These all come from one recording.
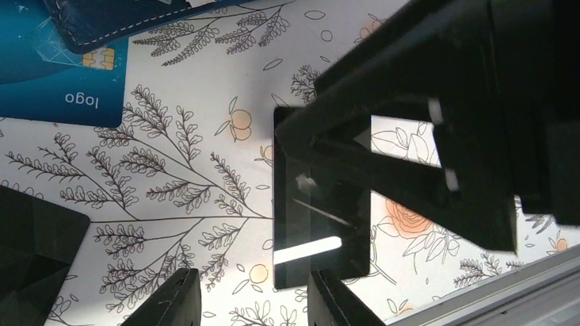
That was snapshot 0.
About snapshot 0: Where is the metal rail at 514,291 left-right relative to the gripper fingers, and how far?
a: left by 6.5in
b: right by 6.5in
b
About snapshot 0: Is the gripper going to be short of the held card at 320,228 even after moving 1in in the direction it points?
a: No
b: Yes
b
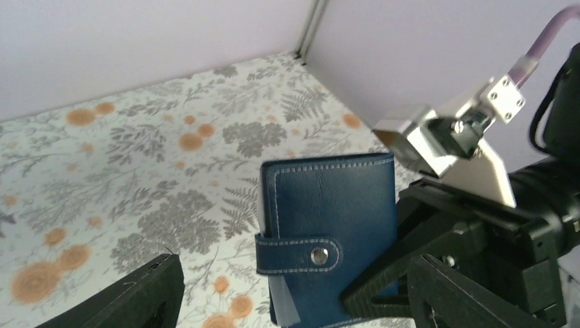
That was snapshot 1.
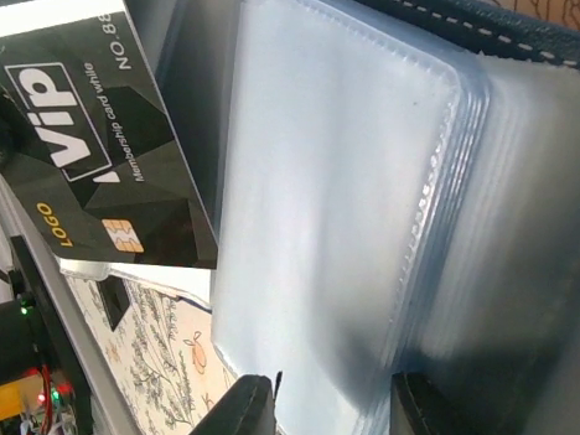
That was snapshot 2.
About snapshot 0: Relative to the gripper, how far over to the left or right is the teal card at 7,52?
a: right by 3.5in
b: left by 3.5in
b
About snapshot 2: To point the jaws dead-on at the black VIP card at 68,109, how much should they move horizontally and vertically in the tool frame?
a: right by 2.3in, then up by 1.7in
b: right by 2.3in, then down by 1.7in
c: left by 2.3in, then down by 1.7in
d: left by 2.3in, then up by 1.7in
d
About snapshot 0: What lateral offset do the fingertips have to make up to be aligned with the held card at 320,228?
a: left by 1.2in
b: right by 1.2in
b
